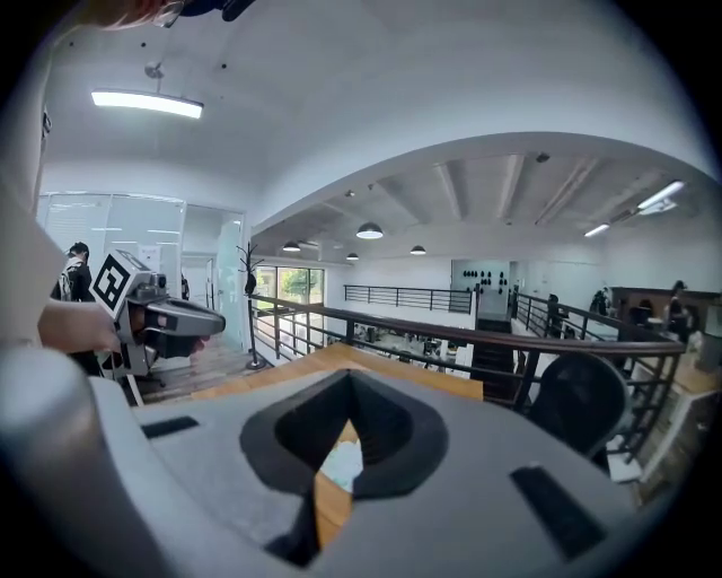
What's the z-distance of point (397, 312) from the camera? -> About 655.7 centimeters
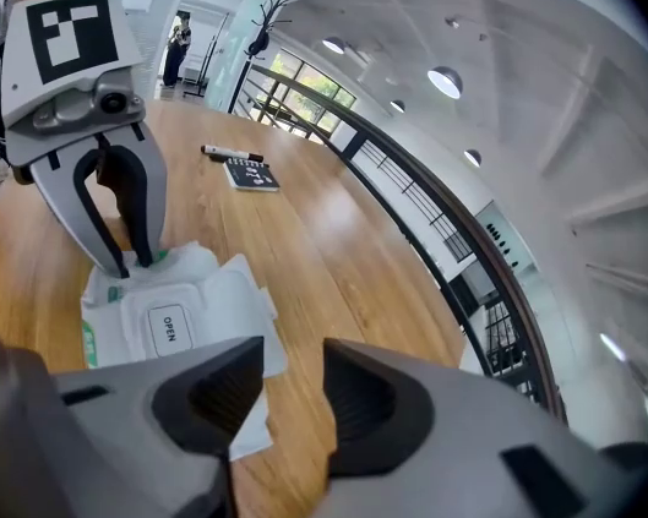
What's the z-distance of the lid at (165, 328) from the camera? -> About 10.3 centimeters
